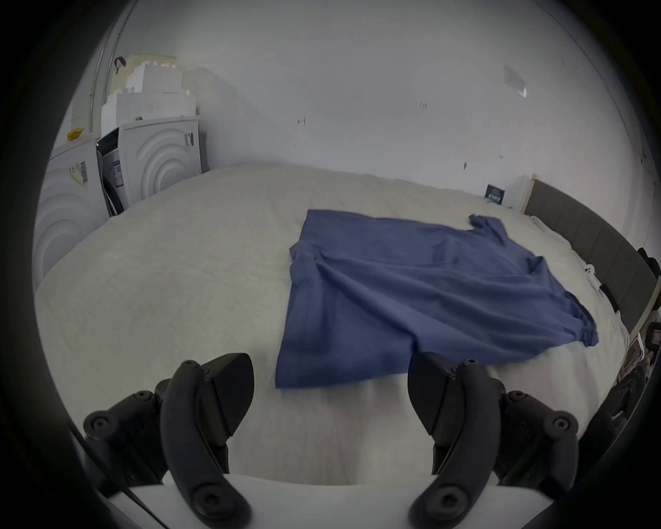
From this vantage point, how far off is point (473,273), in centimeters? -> 26.2
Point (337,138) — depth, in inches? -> 36.0
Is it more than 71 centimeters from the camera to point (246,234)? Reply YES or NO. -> NO
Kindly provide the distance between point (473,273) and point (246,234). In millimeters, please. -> 378
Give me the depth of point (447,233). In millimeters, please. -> 368
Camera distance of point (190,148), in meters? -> 0.761
